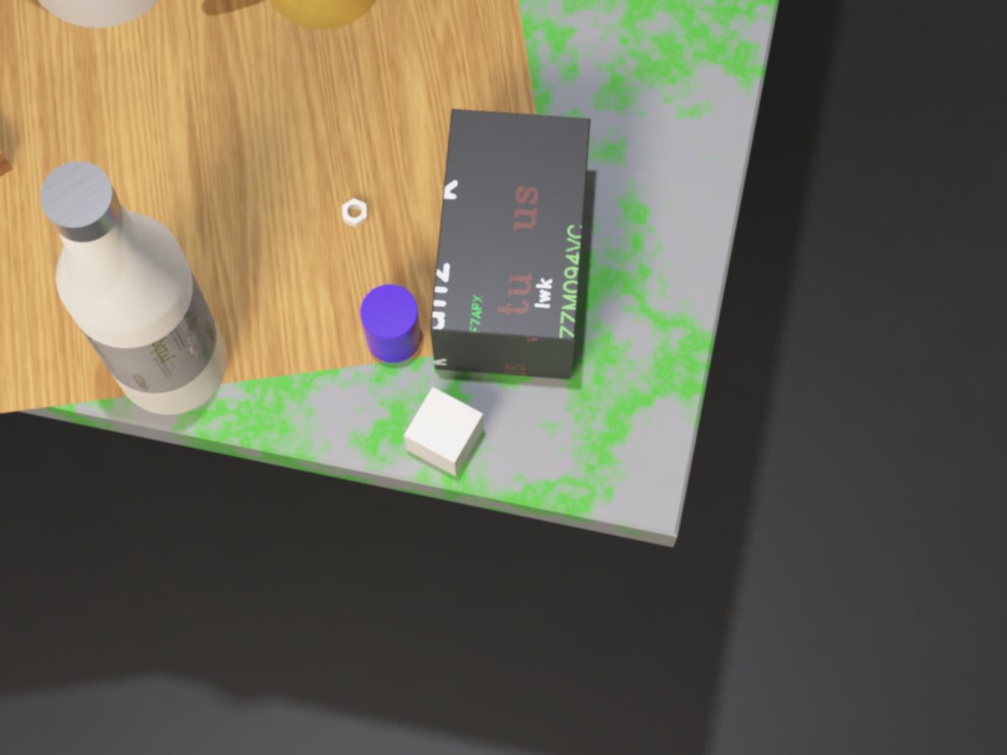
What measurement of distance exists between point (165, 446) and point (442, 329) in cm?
77.0

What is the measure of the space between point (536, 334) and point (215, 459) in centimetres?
77.0

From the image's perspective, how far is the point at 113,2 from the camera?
40.60 inches

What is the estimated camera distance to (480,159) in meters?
0.956

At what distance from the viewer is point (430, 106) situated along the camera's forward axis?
1.040 metres

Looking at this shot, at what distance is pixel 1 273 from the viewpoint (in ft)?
3.317

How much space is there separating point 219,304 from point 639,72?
26.9 centimetres

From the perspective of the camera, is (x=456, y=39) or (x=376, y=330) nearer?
(x=376, y=330)

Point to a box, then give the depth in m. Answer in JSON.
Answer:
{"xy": [510, 244], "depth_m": 0.943}

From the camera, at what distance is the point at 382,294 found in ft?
3.156

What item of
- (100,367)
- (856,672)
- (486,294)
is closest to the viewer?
(486,294)

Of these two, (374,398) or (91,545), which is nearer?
(374,398)

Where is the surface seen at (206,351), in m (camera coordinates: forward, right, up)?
(0.943, -0.151, 0.013)

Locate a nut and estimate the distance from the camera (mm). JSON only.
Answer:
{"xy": [355, 205], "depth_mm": 1018}

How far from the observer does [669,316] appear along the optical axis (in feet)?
3.292

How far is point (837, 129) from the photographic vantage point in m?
1.735

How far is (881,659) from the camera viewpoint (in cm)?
159.0

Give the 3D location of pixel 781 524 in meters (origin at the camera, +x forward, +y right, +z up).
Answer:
(1.625, 0.244, -0.129)

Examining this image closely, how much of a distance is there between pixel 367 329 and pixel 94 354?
15.6 centimetres
